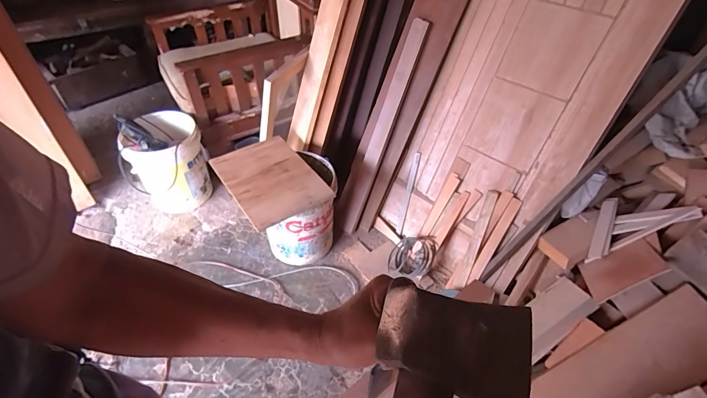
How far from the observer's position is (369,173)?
1599 millimetres

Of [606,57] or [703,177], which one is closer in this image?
[606,57]

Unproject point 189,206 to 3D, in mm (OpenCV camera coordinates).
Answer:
(-749, 32, 1702)

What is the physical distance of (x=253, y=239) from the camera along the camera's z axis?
63.50 inches

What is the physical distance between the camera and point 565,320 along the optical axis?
3.663ft

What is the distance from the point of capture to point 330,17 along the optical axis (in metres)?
1.37

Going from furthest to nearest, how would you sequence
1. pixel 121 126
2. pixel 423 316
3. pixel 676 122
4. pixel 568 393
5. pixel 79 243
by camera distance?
pixel 121 126 → pixel 676 122 → pixel 568 393 → pixel 79 243 → pixel 423 316

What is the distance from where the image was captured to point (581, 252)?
1222 mm

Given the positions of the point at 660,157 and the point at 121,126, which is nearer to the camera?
the point at 660,157

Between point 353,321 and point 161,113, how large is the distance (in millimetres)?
1623

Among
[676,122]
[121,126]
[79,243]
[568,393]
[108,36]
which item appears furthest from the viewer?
[108,36]

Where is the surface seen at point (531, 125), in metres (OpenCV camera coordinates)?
(0.591, -0.242, 1.233)

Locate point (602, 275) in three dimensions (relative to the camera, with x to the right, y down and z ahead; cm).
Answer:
(74.4, 22.7, 111.2)

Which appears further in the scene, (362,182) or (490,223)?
(362,182)

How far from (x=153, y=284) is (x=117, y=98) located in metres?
2.44

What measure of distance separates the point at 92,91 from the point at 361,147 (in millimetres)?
1779

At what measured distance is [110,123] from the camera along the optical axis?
88.77 inches

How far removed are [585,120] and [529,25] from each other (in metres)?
0.35

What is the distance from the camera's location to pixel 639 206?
1.33 m

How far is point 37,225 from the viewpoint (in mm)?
254

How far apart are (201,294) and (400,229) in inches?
50.72

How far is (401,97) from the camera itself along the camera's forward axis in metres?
1.42

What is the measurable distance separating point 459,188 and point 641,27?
0.71 metres
